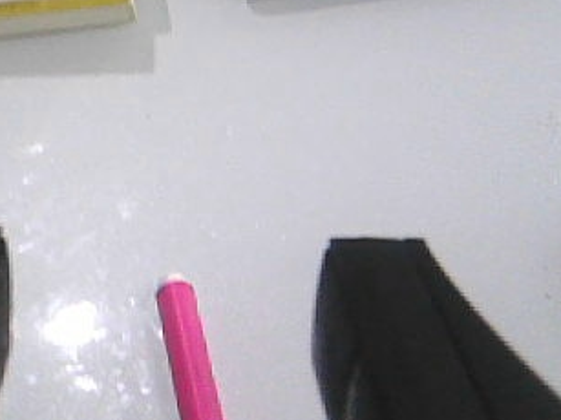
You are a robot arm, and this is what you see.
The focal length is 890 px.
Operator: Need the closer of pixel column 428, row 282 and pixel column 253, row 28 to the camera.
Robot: The closer one is pixel column 428, row 282.
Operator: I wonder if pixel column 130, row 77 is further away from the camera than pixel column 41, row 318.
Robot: yes
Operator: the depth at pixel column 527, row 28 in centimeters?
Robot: Looks like 47.4 centimeters.
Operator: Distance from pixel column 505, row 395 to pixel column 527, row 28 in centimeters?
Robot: Somewhere around 41.5 centimeters.
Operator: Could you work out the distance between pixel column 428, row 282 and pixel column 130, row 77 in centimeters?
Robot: I get 35.9 centimeters.
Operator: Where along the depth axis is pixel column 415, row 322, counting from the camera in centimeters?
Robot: That's 10.0 centimeters.
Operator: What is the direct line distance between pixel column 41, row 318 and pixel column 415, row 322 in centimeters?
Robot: approx 29.1 centimeters
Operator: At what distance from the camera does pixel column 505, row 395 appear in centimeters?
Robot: Its depth is about 8.9 centimeters.
